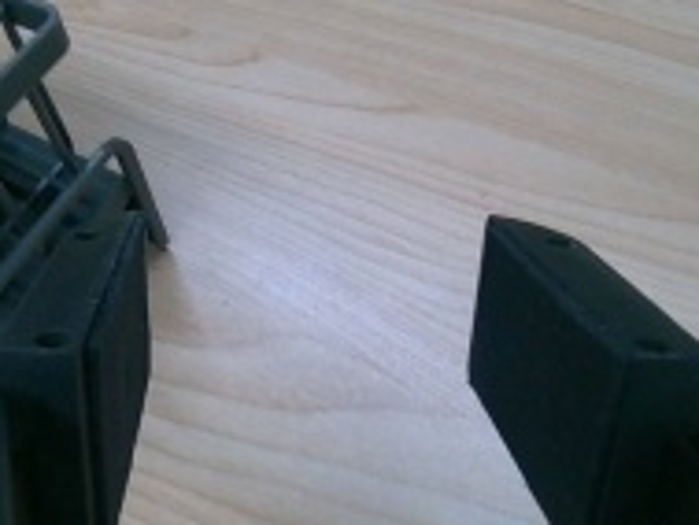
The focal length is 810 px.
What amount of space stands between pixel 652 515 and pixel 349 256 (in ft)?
0.588

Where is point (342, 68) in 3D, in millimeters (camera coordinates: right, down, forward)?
(-4, -72, 299)

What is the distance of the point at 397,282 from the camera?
253 millimetres

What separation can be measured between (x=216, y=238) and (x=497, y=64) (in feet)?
0.393

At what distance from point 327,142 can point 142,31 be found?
0.097 meters

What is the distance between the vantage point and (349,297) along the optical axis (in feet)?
0.823

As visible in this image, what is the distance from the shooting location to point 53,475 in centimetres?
7.4

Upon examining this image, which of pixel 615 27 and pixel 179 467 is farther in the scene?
pixel 615 27

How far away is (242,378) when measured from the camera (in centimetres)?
23.8

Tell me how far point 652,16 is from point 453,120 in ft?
0.280

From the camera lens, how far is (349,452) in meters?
0.226

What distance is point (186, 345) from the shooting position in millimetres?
244

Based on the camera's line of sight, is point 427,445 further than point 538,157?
No

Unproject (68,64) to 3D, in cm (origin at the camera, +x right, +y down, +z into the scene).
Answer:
(-11.3, -7.9, 31.0)

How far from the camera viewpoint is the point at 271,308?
250 mm

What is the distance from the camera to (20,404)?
72mm

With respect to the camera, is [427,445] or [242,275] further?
[242,275]

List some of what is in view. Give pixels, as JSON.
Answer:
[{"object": "basket", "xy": [24, 38]}]
